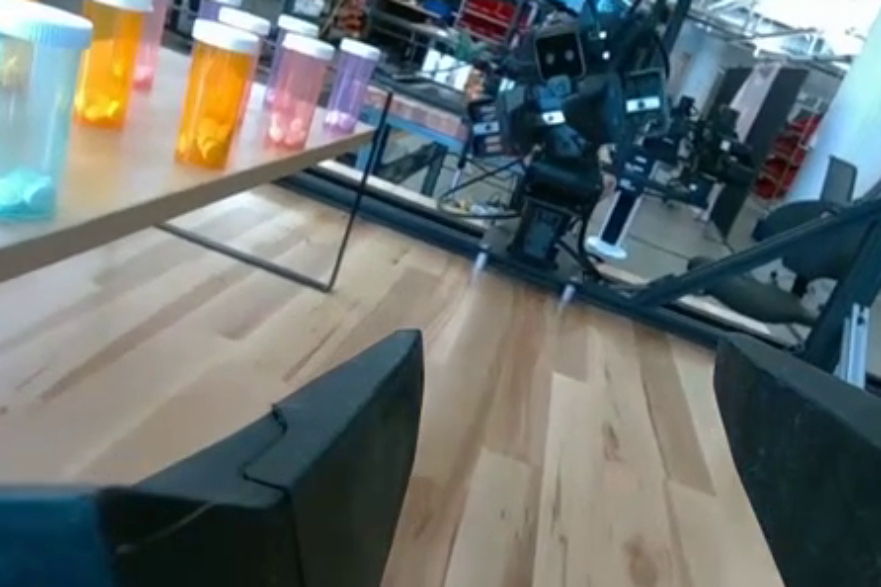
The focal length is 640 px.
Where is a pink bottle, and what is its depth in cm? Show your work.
Pixel: (307, 52)
Edges: (285, 149), (309, 37)
Size in pixels = sqrt((309 - 285)^2 + (149 - 37)^2) = 115 px
Actual size: about 6.4 cm
Distance from the camera = focal length * actual size / size in pixels = 640 * 6.4 / 115 = 35.6 cm
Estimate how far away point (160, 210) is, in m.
0.248
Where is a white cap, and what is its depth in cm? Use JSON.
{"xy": [20, 18], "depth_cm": 17.7}
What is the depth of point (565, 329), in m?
0.659
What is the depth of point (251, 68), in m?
0.288
